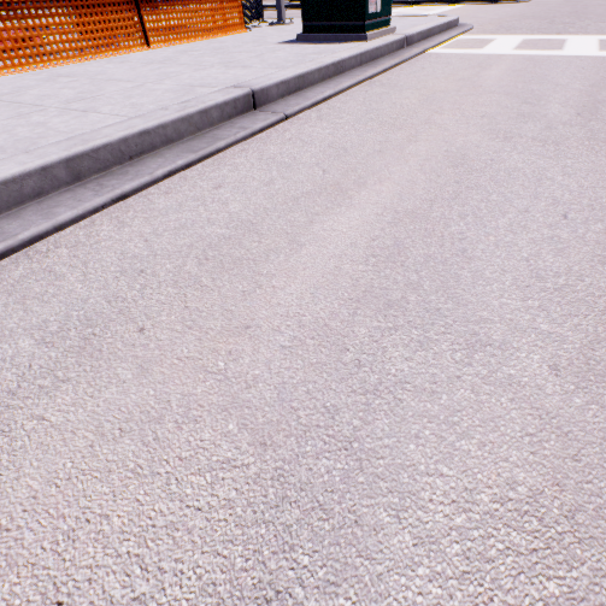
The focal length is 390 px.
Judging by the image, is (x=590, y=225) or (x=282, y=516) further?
(x=590, y=225)

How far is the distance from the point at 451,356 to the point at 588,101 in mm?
4315

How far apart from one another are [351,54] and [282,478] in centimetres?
627

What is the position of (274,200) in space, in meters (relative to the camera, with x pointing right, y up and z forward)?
(-0.19, 0.69, 2.58)

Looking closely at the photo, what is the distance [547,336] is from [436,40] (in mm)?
9031

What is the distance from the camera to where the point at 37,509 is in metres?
1.13

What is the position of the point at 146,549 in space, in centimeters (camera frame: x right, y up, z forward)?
(-40, -63, 102)

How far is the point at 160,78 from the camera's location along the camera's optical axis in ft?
16.3

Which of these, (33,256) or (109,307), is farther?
(33,256)

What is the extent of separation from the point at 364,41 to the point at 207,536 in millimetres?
8131

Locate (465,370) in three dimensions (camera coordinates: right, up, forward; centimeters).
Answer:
(59, -24, 137)

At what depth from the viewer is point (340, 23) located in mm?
7052

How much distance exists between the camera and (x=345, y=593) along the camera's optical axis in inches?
35.8

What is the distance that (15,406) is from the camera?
1.41 metres

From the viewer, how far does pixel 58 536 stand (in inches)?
41.9

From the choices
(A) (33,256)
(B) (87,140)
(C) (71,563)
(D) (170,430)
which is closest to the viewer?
(C) (71,563)

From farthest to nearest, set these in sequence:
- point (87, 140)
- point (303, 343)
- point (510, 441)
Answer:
1. point (87, 140)
2. point (303, 343)
3. point (510, 441)

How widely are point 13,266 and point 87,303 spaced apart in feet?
2.15

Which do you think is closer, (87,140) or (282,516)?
(282,516)

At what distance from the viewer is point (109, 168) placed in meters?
3.01

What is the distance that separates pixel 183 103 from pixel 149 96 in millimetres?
695

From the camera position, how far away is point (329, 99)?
186 inches

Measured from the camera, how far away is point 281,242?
2156 millimetres
